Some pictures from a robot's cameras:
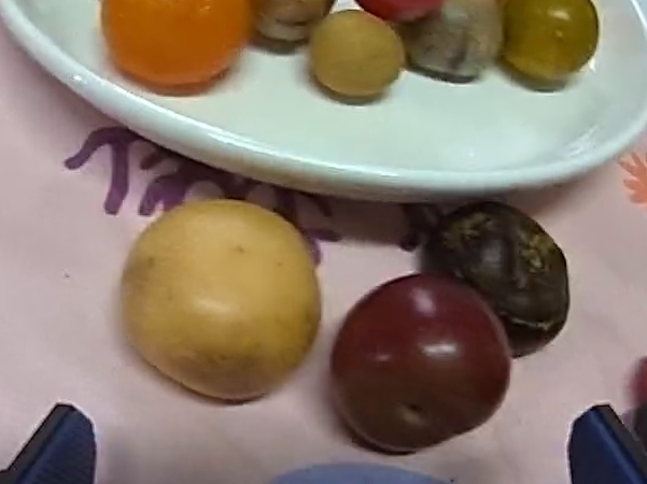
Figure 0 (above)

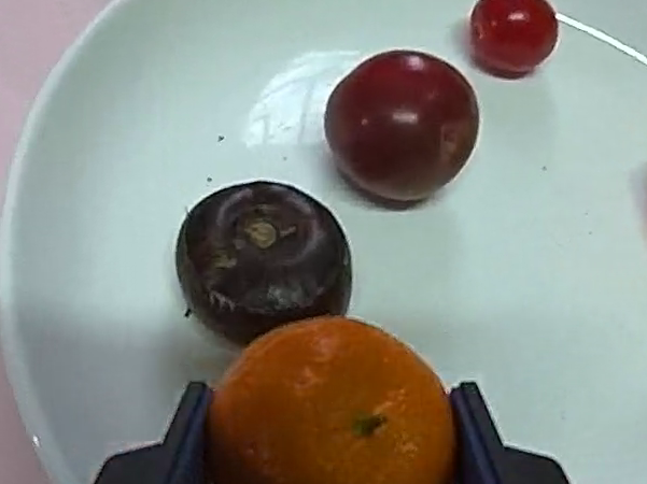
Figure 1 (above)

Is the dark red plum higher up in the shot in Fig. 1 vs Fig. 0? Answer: Yes.
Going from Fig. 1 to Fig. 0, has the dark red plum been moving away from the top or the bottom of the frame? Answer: The top.
